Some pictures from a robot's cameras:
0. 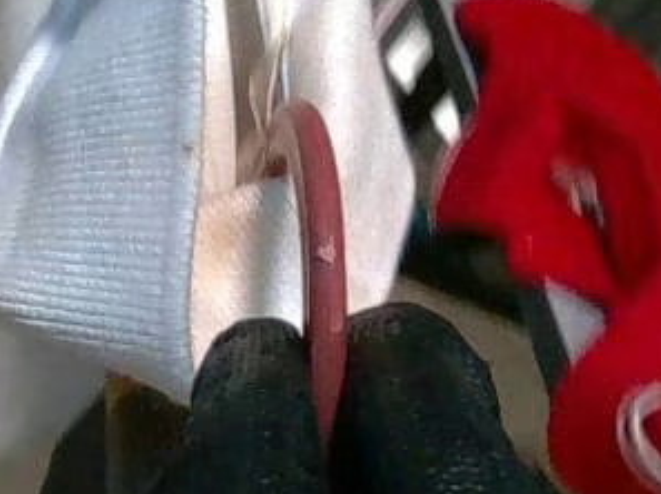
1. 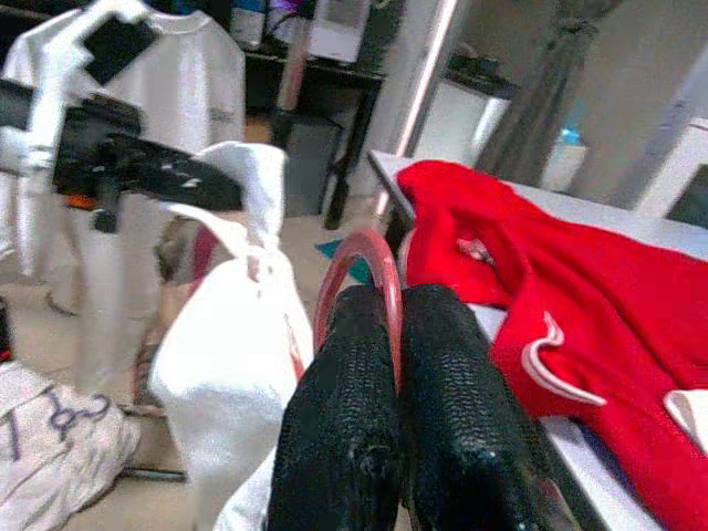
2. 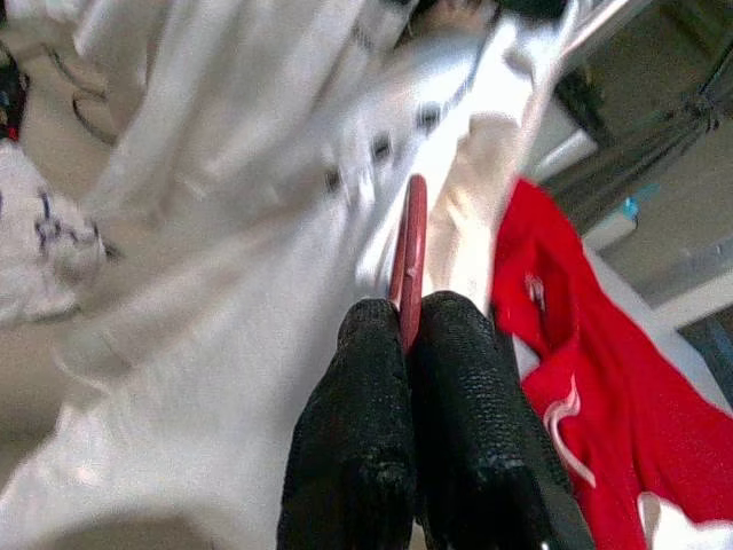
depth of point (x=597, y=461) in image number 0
That's 321 mm.
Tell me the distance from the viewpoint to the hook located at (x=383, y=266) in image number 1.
Maybe 89 mm.
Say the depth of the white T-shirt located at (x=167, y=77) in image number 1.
That's 617 mm.
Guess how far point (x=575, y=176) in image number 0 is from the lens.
It's 484 mm away.
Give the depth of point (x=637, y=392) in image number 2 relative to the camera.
I'd estimate 470 mm.
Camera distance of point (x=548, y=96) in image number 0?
468 mm or so.
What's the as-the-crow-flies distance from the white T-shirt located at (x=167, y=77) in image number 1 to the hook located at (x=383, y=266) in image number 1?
About 645 mm.
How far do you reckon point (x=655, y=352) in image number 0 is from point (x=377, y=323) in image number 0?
approx 324 mm
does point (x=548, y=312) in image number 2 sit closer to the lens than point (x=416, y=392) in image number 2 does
No
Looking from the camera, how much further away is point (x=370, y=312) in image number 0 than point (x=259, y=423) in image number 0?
Point (x=370, y=312) in image number 0 is farther by 21 mm.
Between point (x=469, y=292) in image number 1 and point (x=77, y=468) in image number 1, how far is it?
My estimate is 868 mm.
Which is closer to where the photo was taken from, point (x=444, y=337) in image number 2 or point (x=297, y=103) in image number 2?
Point (x=444, y=337) in image number 2, it seems.
